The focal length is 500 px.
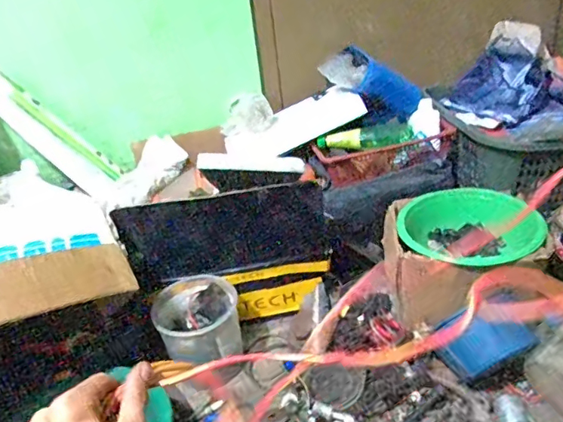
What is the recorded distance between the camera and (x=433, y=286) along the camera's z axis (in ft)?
3.20

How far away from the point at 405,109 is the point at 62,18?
0.83 meters

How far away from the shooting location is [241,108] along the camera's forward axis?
3.953 ft

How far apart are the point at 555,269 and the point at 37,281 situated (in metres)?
1.03

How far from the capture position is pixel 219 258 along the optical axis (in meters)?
1.05

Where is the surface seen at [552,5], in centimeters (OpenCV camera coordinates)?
(73.4, -55.6, 134.8)

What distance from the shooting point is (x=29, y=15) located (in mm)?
1115

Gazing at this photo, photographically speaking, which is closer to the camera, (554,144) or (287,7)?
(554,144)

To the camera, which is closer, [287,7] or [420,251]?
[420,251]

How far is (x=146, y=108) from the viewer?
4.206 ft

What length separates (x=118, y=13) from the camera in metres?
1.18

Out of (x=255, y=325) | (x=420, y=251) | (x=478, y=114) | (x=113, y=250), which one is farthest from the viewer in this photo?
(x=478, y=114)

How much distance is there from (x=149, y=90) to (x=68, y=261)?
0.60 m

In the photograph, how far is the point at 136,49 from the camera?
1.23m

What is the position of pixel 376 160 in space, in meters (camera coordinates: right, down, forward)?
(0.228, -0.120, 1.188)

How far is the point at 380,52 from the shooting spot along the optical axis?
4.481 feet

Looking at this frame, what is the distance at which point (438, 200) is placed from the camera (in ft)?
3.59

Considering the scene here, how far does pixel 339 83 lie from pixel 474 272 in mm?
533

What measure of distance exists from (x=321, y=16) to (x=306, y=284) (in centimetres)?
71.5

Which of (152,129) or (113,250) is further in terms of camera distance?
(152,129)

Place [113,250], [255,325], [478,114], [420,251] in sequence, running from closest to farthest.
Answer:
[113,250]
[420,251]
[255,325]
[478,114]

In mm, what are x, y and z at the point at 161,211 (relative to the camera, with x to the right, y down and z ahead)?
(-243, 1, 1007)

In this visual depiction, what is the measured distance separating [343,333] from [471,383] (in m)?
0.26
